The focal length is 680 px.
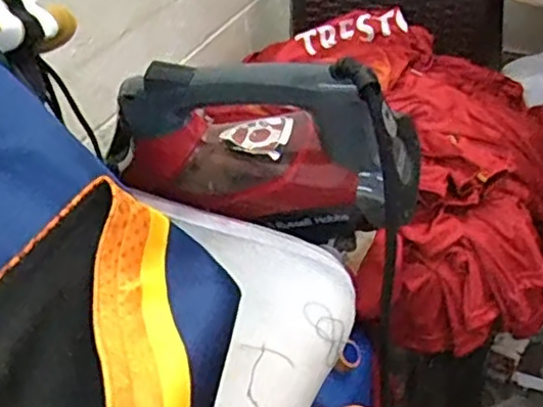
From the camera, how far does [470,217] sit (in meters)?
0.87

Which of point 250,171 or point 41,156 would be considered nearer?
point 41,156

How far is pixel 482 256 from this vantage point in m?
0.85

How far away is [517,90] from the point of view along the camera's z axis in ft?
3.46

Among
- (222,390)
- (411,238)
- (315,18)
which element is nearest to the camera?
(222,390)

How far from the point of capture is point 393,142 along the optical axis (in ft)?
1.69

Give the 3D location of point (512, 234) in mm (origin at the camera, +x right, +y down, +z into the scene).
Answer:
(323, 42, 895)

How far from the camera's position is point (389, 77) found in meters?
0.97

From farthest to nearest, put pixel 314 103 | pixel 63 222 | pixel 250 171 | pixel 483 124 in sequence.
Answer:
pixel 483 124
pixel 250 171
pixel 314 103
pixel 63 222

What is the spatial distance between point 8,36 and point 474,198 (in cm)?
67.2

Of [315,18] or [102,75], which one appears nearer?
[102,75]

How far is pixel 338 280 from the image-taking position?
19.26 inches

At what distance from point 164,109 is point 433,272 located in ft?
1.49

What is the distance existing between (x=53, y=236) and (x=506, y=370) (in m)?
1.10

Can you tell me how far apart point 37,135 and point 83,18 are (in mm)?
615

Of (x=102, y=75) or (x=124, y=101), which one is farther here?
(x=102, y=75)

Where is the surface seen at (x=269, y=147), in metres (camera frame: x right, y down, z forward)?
(-0.002, -0.045, 0.542)

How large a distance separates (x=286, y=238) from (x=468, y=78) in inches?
25.97

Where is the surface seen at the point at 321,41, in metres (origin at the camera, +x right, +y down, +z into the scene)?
(0.081, -0.262, 1.092)

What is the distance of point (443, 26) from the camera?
114.7cm

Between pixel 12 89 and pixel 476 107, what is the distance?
78.8cm

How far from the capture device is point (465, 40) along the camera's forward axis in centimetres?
115.5

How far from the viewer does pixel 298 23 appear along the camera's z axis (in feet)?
3.94
